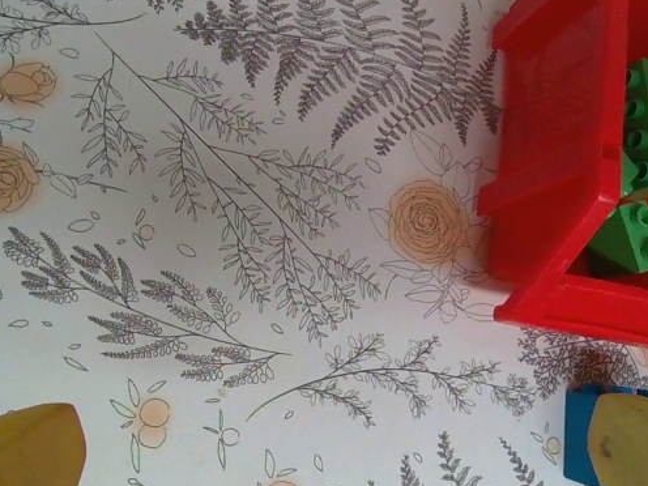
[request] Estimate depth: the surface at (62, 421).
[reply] 9.0 cm.
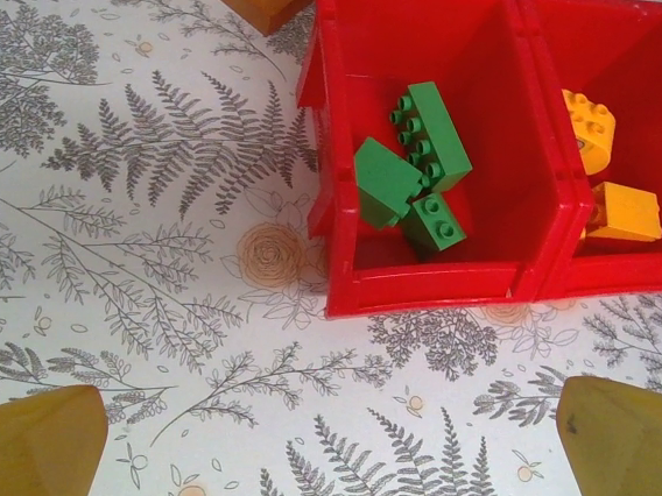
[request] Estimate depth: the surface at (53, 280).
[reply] 23.4 cm.
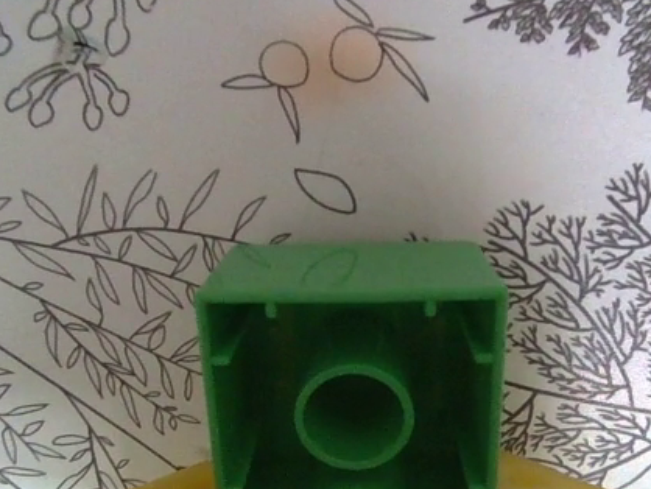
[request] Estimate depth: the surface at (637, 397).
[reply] 8.6 cm.
